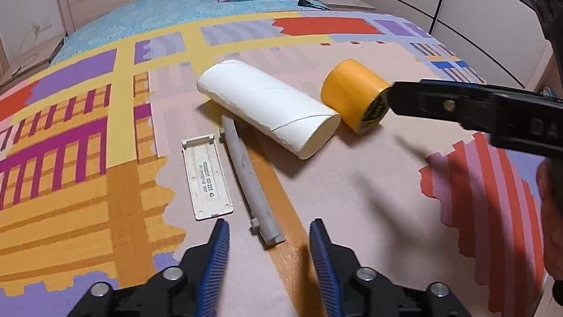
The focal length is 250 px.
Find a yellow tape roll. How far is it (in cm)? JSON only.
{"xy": [356, 95], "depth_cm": 16.5}
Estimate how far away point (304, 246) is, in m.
0.14
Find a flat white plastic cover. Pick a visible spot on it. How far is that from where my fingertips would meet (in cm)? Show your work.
Where the fingertips would meet: pixel (269, 229), depth ~ 13.1 cm
Flat white plastic cover: pixel (207, 179), depth ~ 15.7 cm
Ahead = object depth - fingertip depth = 15.7 - 13.1 = 2.6 cm
Right of the fingertips ~ -3.9 cm
Down from the fingertips ~ -2.5 cm
Total distance = sqrt(ahead**2 + right**2 + down**2) = sqrt(2.6**2 + (-3.9)**2 + (-2.5)**2) = 5.3 cm
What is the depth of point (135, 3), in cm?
127.1
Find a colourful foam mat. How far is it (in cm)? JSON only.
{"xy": [70, 211], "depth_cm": 13.1}
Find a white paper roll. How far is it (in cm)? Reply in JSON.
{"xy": [267, 113], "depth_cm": 15.6}
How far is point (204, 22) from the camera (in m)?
0.30
